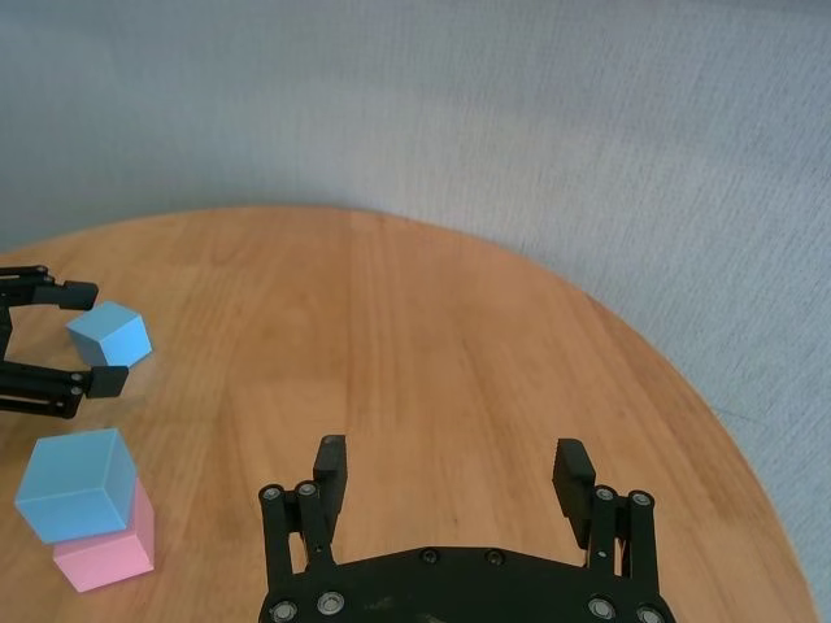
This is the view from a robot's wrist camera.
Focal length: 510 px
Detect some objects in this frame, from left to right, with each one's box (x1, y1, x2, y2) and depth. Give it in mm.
- blue cube: [14, 428, 136, 544]; 192 mm
- pink cube: [53, 478, 155, 592]; 208 mm
- blue cube: [66, 301, 152, 366]; 305 mm

